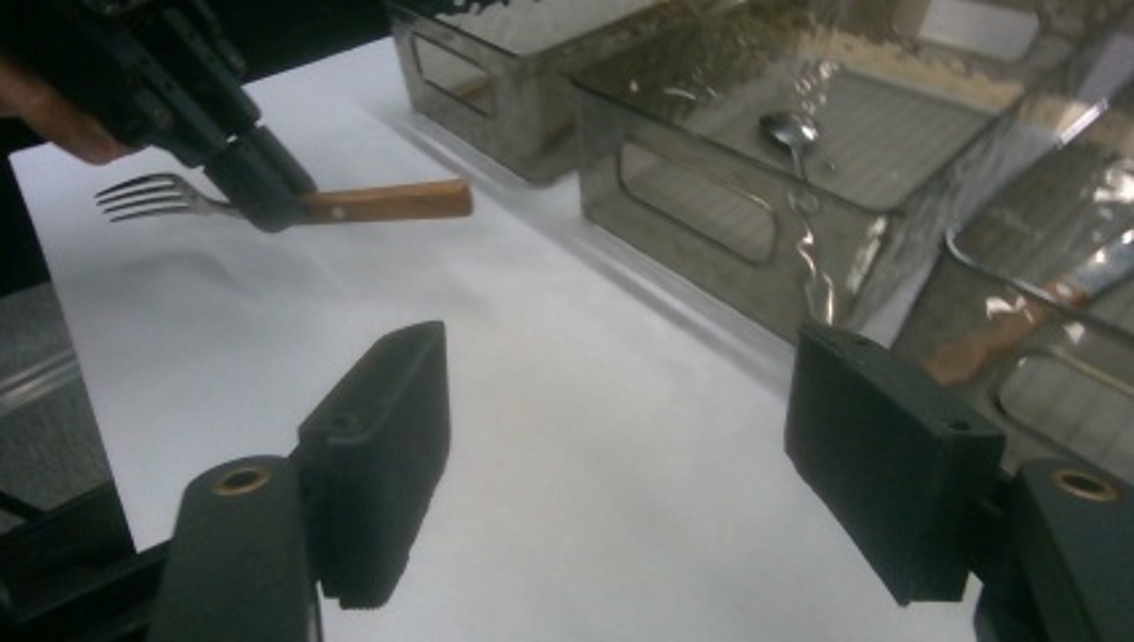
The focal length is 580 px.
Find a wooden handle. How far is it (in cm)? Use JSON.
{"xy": [415, 201], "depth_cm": 26.2}
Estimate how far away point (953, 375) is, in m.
0.193
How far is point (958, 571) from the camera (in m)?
0.072
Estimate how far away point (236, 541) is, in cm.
5.5
